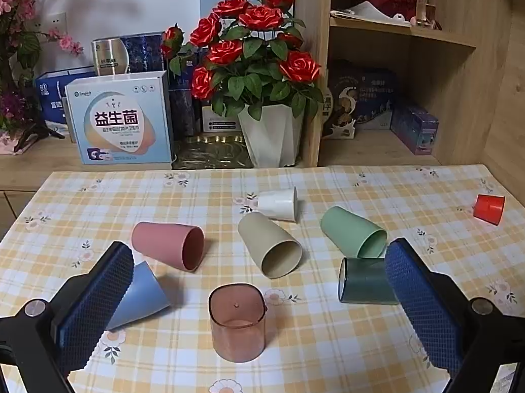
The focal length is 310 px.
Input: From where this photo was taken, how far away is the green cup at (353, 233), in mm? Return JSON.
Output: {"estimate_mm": 459}
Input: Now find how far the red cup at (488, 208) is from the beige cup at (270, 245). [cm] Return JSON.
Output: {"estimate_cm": 48.5}
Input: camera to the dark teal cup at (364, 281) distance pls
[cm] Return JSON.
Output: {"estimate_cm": 37.8}
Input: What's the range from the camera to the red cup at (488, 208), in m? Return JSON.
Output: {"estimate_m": 0.526}
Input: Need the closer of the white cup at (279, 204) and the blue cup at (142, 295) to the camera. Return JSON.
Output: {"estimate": "blue cup"}
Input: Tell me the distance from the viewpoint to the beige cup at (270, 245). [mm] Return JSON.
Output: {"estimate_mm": 427}
